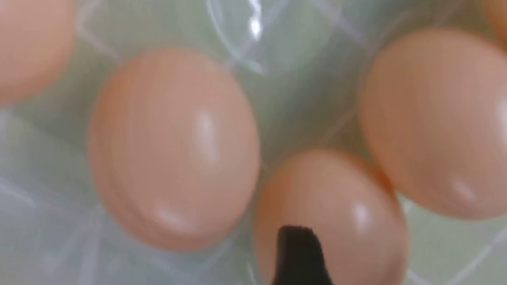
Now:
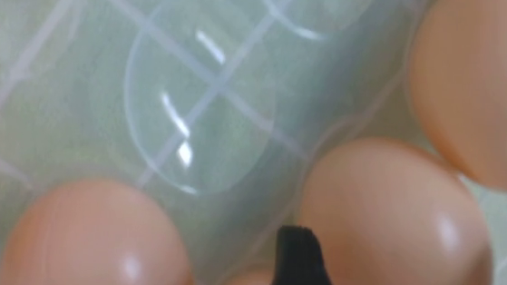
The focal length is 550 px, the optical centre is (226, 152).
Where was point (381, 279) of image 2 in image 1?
[436, 151]
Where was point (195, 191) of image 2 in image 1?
[265, 72]
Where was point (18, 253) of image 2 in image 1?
[109, 102]
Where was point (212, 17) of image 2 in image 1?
out of view
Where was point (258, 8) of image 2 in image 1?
out of view
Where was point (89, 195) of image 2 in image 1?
[171, 57]
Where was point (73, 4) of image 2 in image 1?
out of view
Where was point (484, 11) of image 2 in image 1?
out of view
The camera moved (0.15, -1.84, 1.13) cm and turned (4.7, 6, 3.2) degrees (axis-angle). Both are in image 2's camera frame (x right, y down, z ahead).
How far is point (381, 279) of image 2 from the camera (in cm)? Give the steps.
Match in image 1: (436, 151)
Lens distortion: small
Without the rotation = (436, 151) rotated by (-4.7, -6, -3.2) degrees = (374, 186)
Shift in y = 186 - 279 = -93 px
Pixels from centre = 186 - 152 = 34 px
Depth = (focal length × move down - pixels from centre × move ahead) / shift = (550 × (-1.84) - 34 × 1.13) / (-93) = (-1012 - 38.42) / (-93) = -1050.42 / (-93) = 11.3 cm
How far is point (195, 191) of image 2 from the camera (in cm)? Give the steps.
Match in image 1: (265, 72)
Lens distortion: small
Without the rotation = (265, 72) rotated by (-4.7, -6, -3.2) degrees = (204, 117)
Shift in y = 117 - 191 = -74 px
Pixels from centre = 117 - 152 = -35 px
Depth = (focal length × move down - pixels from centre × move ahead) / shift = (550 × (-1.84) - (-35) × 1.13) / (-74) = (-1012 - (-39.55)) / (-74) = -972.45 / (-74) = 13.1 cm
